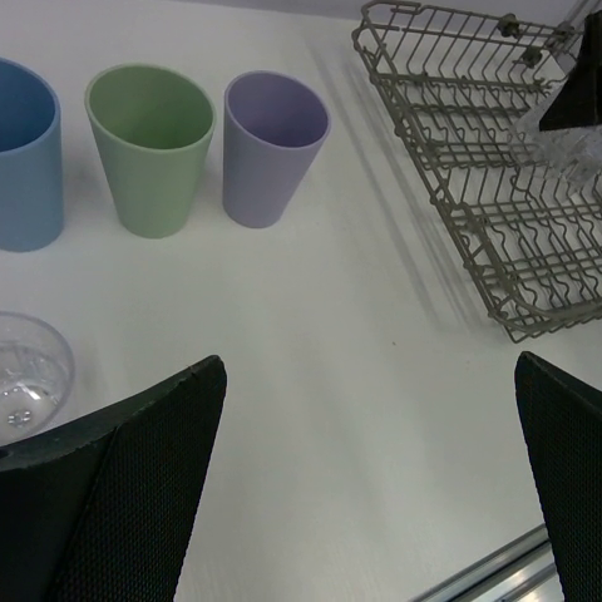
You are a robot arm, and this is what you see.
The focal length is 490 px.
Operator: If the upended lilac cup at (276, 118) tows the green cup at (153, 119) behind it, which way is the pair heading in the image, right or left?
a) right b) left
Robot: a
Operator: Suppose the blue cup at (10, 107) is to be moved into the green cup at (153, 119)'s column of the photo. Is the needed shift toward the right?
a) yes b) no
Robot: a
Operator: To look directly at the blue cup at (10, 107), should a person facing the camera head-on turn left or right?
a) right b) left
Robot: a
